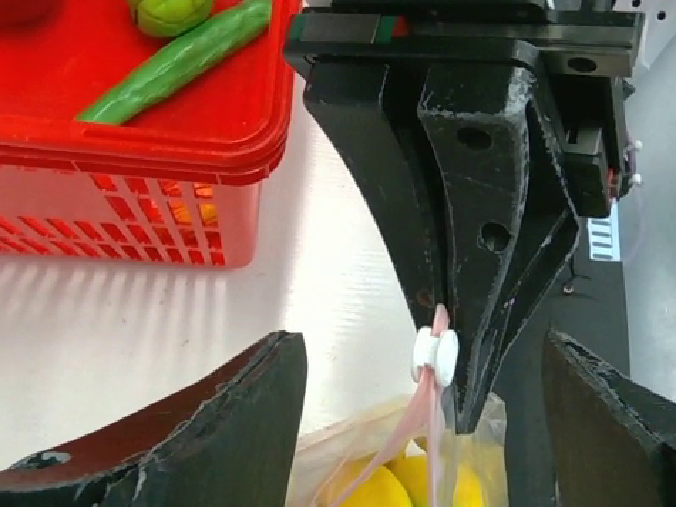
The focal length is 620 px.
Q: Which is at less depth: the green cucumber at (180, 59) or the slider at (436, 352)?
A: The slider.
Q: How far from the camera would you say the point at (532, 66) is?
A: 11.5 cm.
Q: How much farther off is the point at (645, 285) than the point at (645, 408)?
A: 42.4 cm.
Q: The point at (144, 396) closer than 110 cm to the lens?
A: Yes.
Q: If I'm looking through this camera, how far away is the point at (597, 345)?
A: 48.6 cm.
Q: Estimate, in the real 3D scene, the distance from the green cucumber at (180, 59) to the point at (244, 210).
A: 22.1 cm.
